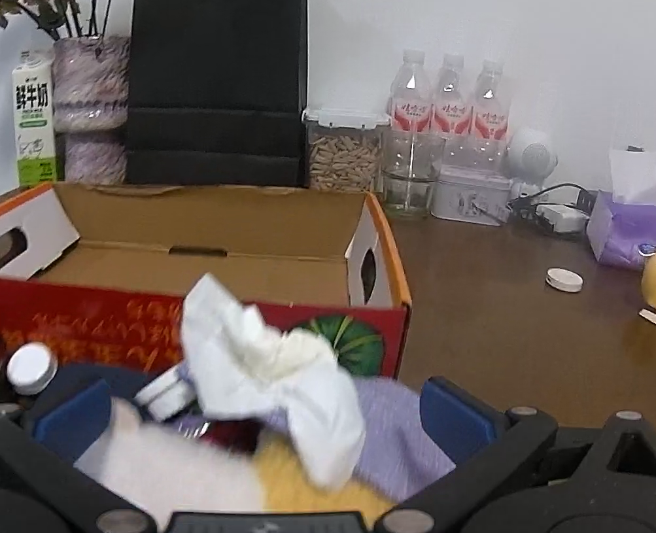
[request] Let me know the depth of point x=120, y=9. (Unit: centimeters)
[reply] around 68.1 centimeters
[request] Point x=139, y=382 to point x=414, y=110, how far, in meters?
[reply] around 0.573 meters
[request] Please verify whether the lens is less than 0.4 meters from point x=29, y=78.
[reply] no
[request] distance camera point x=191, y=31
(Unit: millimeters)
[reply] around 604 millimeters
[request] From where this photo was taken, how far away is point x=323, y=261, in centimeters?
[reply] around 47.4 centimeters
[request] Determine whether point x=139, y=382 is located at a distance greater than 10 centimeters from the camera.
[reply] yes
